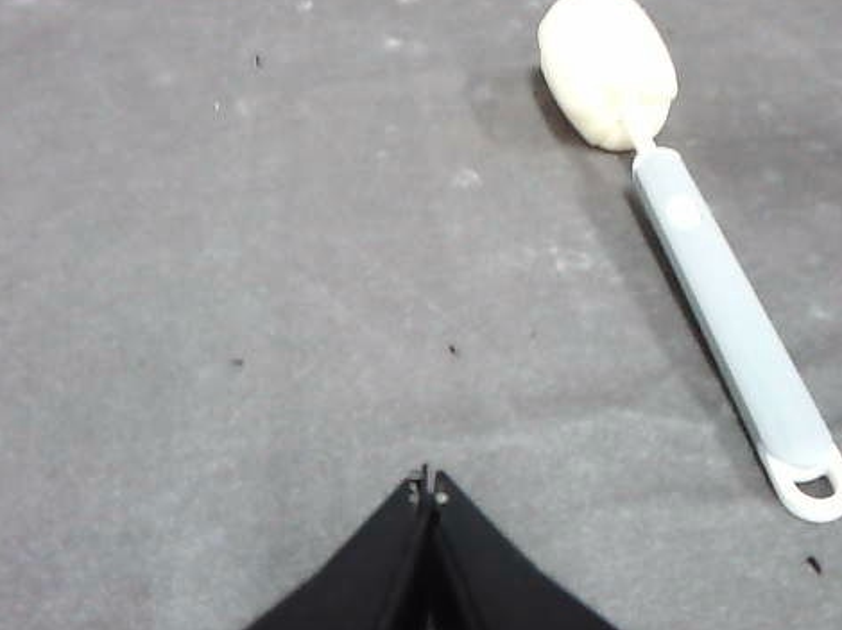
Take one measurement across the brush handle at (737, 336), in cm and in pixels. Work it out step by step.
Physical size ~ 2.0 cm
Endpoints: (712, 349), (770, 320)
Apparent size = sqrt((770 - 712)**2 + (349 - 320)**2) = 65 px
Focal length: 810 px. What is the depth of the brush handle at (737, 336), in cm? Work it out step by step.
Distance = focal length * physical size / apparent size = 810 * 2.0 / 65 = 24.9 cm
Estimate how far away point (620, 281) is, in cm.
30.3
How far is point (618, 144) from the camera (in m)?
0.368
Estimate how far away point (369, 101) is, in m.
0.420
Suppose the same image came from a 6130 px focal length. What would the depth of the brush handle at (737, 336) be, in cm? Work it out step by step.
Distance = focal length * physical size / apparent size = 6130 * 2.0 / 65 = 188.6 cm
